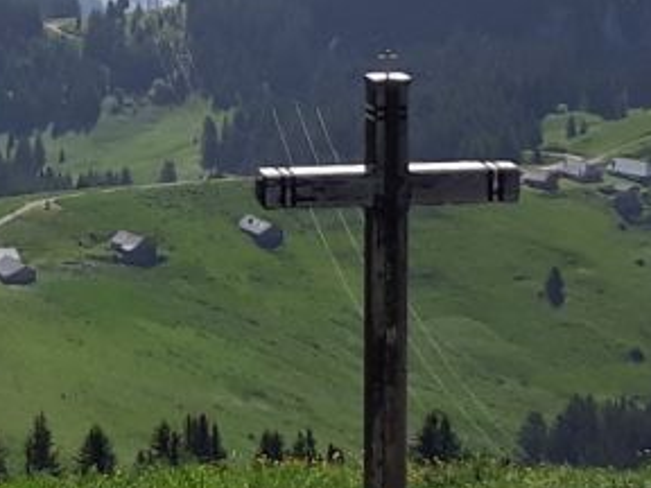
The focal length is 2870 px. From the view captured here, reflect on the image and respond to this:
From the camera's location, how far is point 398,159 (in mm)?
28019

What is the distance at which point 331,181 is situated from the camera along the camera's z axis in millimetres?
27731

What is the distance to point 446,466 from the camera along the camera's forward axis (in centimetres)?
3643

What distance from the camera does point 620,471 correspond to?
36.4 metres

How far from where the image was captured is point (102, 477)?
36341 millimetres

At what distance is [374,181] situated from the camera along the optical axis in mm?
28195

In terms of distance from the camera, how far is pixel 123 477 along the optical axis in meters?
35.4
